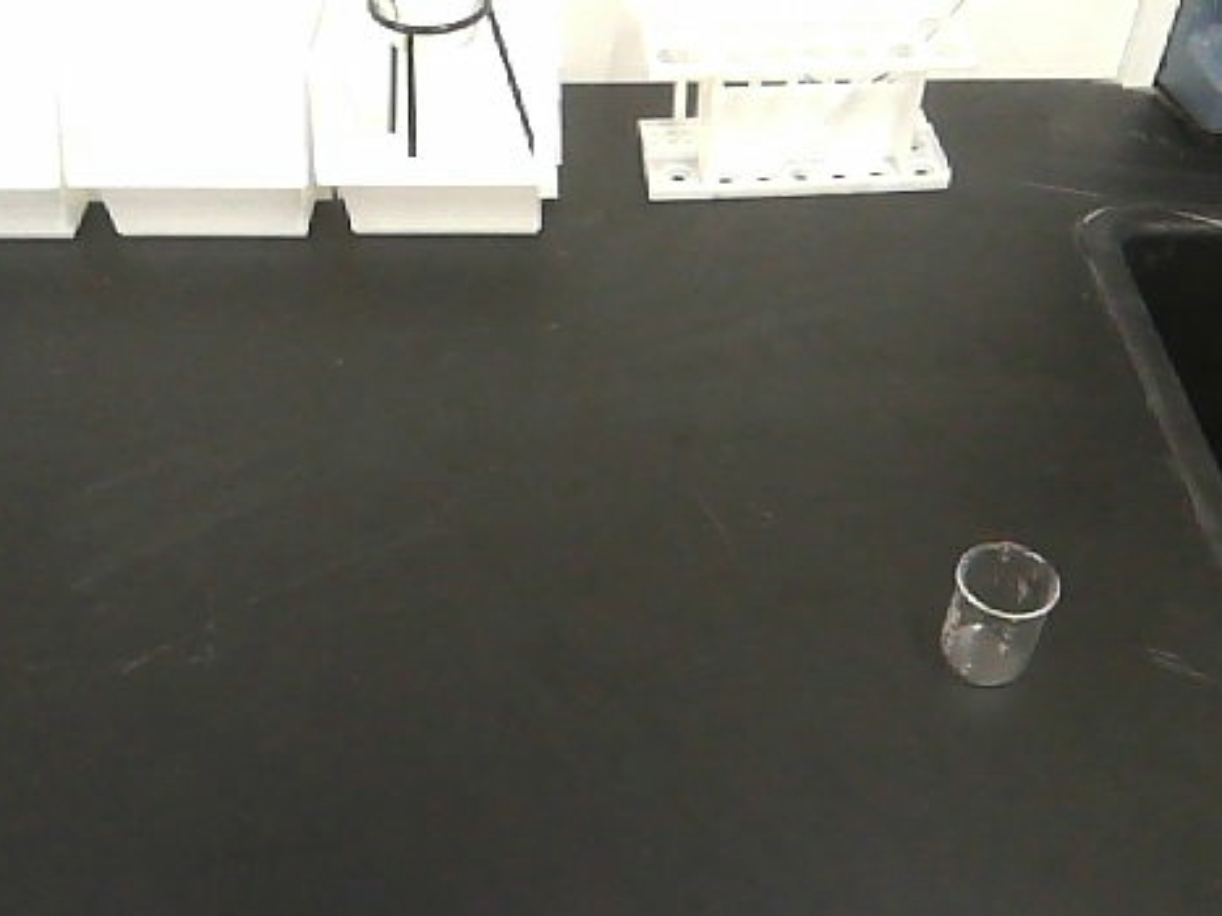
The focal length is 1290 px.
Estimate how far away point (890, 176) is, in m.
0.93
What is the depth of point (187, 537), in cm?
71.1
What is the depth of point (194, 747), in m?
0.62
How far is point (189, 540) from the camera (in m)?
0.71
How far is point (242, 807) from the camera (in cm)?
60.2
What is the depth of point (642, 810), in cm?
60.1
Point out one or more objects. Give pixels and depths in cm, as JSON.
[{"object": "white test tube rack", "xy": [749, 119], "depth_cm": 91.6}, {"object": "black wire tripod stand", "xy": [412, 124], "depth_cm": 96.7}]
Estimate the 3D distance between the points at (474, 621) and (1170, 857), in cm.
35.6
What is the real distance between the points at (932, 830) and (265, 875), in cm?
30.4
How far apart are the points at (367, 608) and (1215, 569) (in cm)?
45.5
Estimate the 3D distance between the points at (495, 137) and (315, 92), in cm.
17.1
